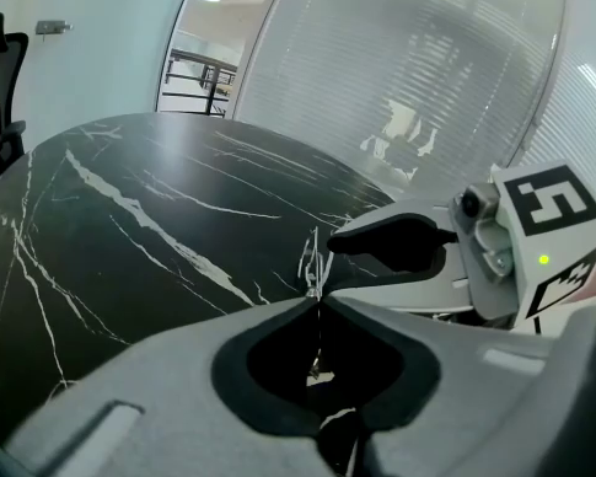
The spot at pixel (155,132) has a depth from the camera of 11.9 inches.
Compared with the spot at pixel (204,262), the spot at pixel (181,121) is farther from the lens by 8.9 inches.
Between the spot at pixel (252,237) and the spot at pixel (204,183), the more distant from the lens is the spot at pixel (204,183).
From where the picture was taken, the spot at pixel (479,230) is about 3.5 inches away.
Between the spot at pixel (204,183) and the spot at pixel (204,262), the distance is 5.3 inches.
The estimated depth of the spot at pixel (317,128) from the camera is 24.5 inches.
